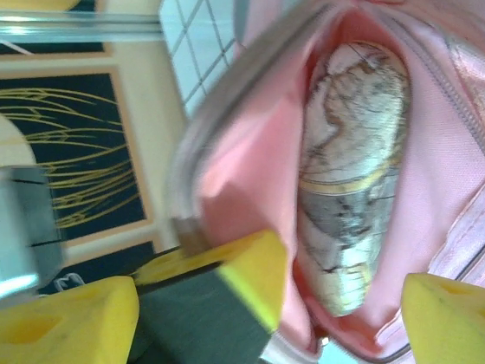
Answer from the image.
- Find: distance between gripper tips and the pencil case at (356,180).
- 8.3 centimeters
